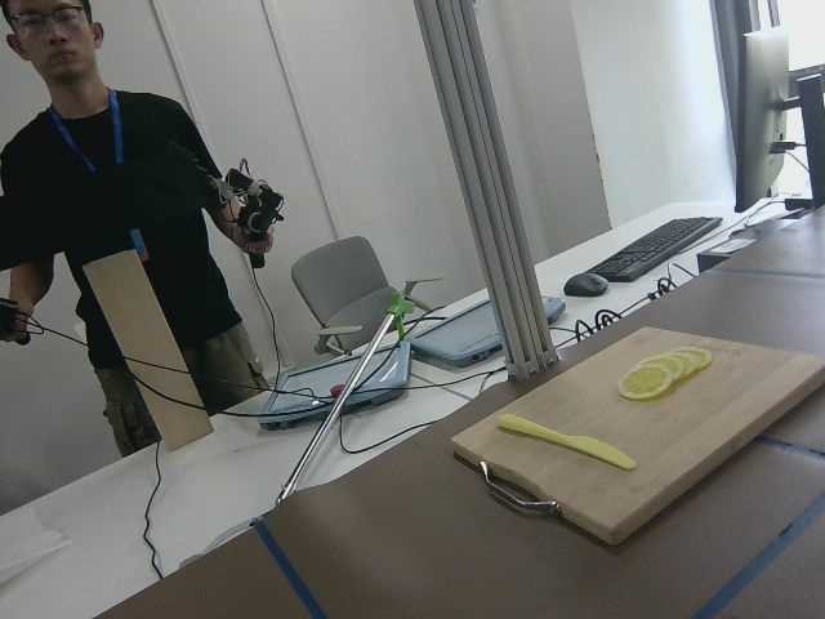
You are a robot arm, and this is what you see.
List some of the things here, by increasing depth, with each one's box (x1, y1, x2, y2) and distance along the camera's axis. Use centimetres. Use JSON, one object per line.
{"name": "wooden cutting board", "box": [452, 328, 825, 544], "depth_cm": 55.5}
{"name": "yellow plastic knife", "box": [499, 414, 636, 471], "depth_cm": 57.3}
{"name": "lemon slice", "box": [617, 362, 673, 400], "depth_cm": 65.0}
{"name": "lemon slice", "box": [637, 353, 684, 383], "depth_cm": 66.8}
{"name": "lemon slice", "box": [669, 347, 713, 370], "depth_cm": 67.3}
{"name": "wooden plank", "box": [84, 250, 213, 450], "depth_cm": 112.8}
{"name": "blue plastic tray", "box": [259, 342, 411, 429], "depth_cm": 118.0}
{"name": "computer monitor", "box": [735, 27, 825, 213], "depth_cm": 118.8}
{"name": "blue plastic tray", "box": [409, 297, 566, 366], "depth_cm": 122.5}
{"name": "black computer mouse", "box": [563, 272, 608, 297], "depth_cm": 135.3}
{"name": "black keyboard", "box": [588, 217, 722, 282], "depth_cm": 147.6}
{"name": "gray office chair", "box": [291, 236, 443, 355], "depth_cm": 239.1}

